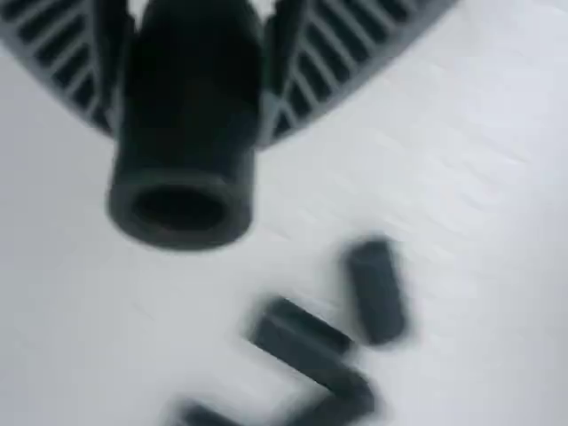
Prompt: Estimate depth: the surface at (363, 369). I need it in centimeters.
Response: It's about 21.9 centimeters away.

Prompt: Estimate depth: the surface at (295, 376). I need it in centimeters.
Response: It's about 22.3 centimeters away.

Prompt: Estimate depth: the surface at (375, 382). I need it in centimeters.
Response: It's about 21.6 centimeters away.

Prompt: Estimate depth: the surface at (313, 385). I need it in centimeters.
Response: It's about 22.0 centimeters away.

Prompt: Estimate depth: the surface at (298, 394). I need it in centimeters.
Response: It's about 21.9 centimeters away.

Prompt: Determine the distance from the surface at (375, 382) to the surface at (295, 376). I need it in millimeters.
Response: I'd say 43 millimeters.

